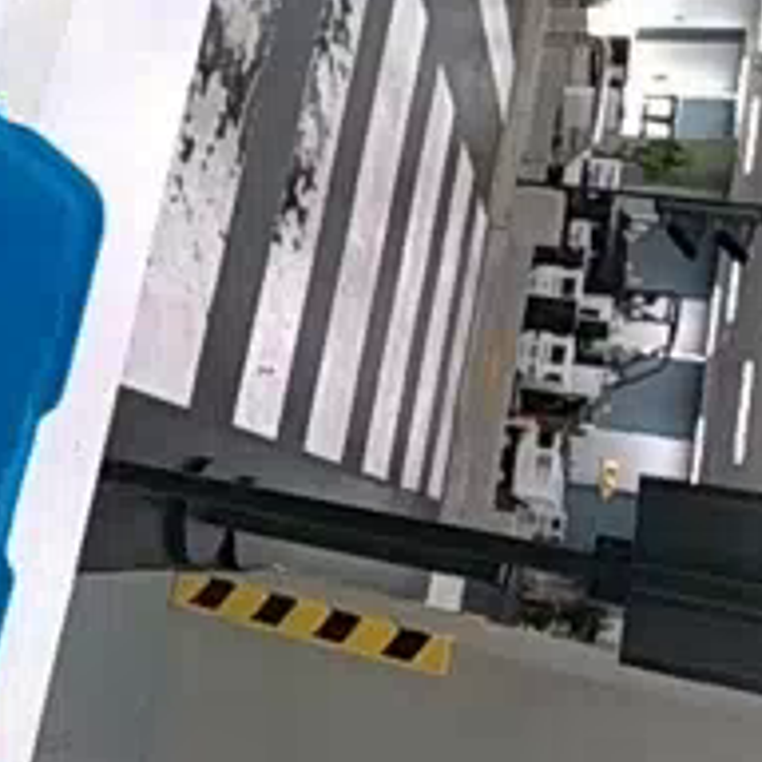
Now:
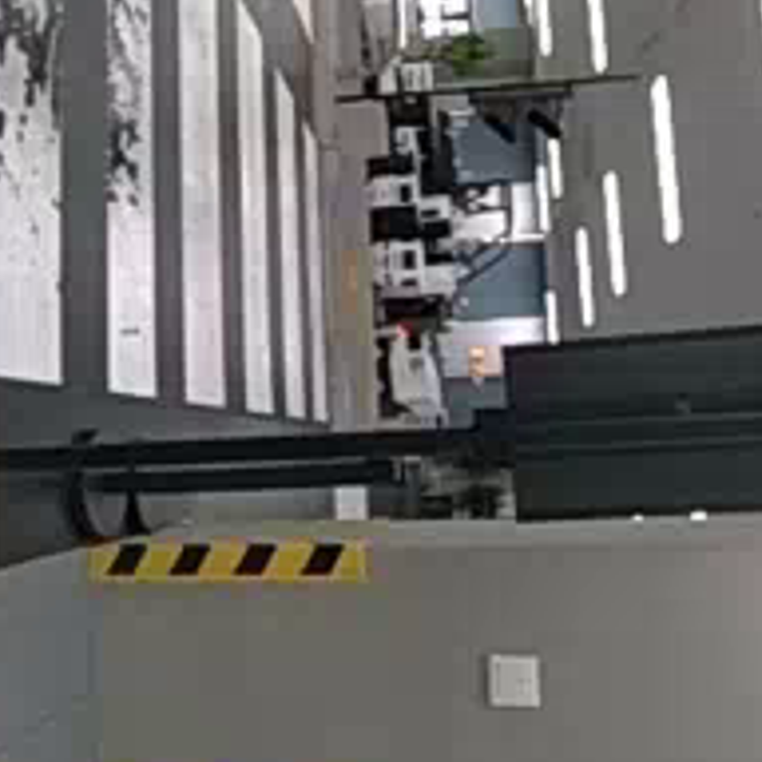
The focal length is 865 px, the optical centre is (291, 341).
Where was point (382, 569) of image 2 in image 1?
[466, 670]
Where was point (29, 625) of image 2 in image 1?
[111, 634]
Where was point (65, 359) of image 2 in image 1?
[198, 385]
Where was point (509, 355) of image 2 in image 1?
[647, 484]
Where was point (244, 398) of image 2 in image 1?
[361, 459]
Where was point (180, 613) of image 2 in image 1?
[254, 659]
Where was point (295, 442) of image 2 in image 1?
[403, 522]
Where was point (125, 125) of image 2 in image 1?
[304, 171]
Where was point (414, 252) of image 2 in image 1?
[565, 347]
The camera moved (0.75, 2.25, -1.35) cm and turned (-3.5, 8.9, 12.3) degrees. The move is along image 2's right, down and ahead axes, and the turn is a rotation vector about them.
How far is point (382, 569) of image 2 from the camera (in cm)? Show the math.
Match in image 1: (466, 670)
Lens distortion: small
Without the rotation = (466, 670) rotated by (3.5, -8.9, -12.3) degrees = (385, 575)
Parallax in y = 575 - 569 = 6 px, too small to triangulate
Depth by eye ≈ 228.3 cm
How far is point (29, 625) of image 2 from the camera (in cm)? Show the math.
Match in image 1: (111, 634)
Lens distortion: small
Without the rotation = (111, 634) rotated by (3.5, -8.9, -12.3) degrees = (35, 633)
Parallax in y = 633 - 625 = 8 px, too small to triangulate
Depth by eye ≈ 210.9 cm
